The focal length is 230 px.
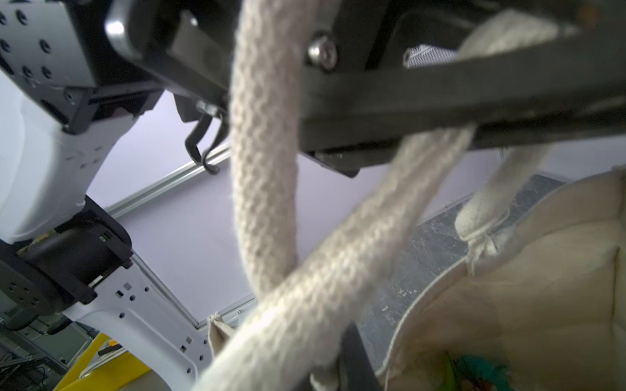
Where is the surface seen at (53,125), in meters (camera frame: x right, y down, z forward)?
(-0.163, -0.042, 0.151)

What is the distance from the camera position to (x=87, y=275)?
0.261 meters

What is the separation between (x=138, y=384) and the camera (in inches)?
25.61

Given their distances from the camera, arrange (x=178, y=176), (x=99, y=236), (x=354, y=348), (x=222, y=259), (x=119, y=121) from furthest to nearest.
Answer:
1. (x=222, y=259)
2. (x=178, y=176)
3. (x=99, y=236)
4. (x=119, y=121)
5. (x=354, y=348)

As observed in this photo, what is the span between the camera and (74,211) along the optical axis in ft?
0.825

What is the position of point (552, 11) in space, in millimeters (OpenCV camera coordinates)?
(48, -35, 43)

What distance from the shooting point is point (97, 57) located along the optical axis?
4.72 inches

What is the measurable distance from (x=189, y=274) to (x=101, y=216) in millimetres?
450

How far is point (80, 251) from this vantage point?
258 millimetres

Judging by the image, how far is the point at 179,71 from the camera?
6.2cm

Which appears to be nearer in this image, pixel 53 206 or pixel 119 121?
pixel 119 121

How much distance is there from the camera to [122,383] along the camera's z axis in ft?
2.182

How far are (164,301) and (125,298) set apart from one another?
4.6 cm

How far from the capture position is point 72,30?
0.363ft

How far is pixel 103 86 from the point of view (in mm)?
129

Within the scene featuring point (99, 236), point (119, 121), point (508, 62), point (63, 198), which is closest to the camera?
point (508, 62)

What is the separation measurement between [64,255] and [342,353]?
317 millimetres

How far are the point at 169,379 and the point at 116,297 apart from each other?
0.386 ft

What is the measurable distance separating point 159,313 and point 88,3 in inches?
12.12

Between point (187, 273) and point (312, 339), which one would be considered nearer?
point (312, 339)

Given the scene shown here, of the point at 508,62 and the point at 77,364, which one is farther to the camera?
the point at 77,364

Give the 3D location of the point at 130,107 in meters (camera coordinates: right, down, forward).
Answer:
(-0.136, -0.062, 0.176)

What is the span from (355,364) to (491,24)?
85 mm
